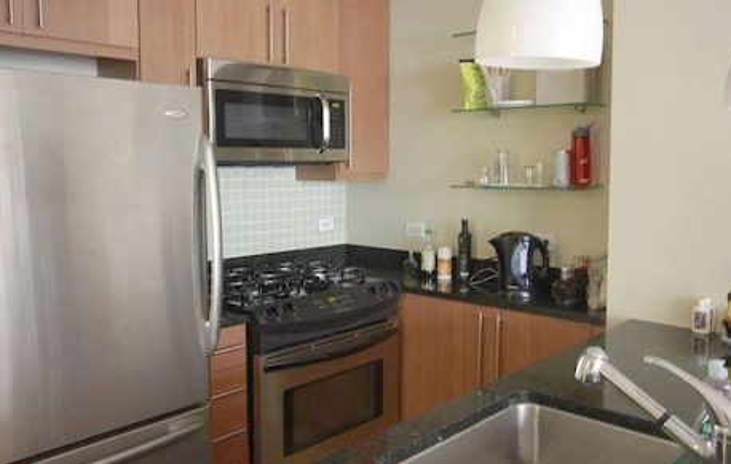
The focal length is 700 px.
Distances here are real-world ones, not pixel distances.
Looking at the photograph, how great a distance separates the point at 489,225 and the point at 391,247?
60 centimetres

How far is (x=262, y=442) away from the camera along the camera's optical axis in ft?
8.74

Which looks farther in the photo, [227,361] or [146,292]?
[227,361]

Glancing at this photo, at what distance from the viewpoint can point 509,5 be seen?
1.06 metres

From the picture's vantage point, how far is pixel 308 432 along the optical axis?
2830 mm

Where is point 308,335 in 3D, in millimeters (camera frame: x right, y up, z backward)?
(-221, -407, -2761)

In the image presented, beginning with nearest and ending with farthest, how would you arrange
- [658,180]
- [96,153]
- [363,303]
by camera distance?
[96,153] < [658,180] < [363,303]

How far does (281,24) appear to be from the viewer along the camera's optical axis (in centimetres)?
303

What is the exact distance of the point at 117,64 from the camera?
2.68 m

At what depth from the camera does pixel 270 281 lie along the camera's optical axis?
9.84 ft

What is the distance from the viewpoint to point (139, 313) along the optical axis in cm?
212

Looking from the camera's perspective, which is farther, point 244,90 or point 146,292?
point 244,90

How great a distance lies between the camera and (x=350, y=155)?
3.38 metres

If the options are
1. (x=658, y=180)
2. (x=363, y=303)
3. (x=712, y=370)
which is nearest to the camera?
(x=712, y=370)

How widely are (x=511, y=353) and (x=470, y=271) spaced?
0.65m

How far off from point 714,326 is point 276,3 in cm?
213

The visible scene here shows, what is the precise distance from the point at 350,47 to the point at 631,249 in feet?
5.40

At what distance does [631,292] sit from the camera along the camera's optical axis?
2.55m

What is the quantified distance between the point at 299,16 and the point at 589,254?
164cm

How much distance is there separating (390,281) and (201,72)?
121 centimetres

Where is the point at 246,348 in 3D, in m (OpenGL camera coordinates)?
(-0.44, -0.43, -2.63)

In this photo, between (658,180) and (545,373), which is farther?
(658,180)

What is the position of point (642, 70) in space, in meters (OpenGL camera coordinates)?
(0.97, 0.57, -2.43)
